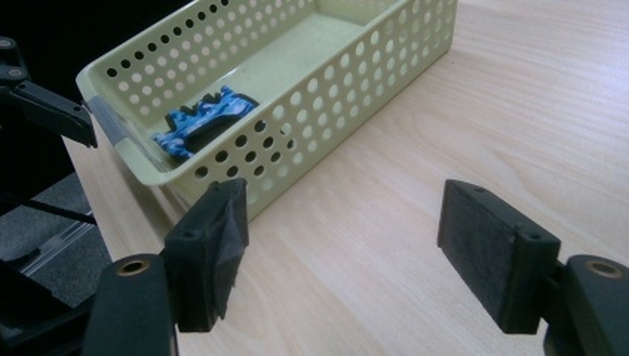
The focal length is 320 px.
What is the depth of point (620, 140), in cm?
20.8
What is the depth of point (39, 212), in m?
1.39
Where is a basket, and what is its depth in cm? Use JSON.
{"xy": [315, 89], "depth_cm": 21.3}
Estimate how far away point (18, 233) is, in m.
1.35
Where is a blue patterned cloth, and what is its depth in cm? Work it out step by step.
Pixel: (223, 107)
Opposite edges: (163, 147), (235, 92)
Size in pixels = √((235 - 163)² + (147 - 92)²) = 91 px
True size ≈ 8.6 cm
Depth = focal length · true size / size in pixels = 320 · 8.6 / 91 = 30.2 cm
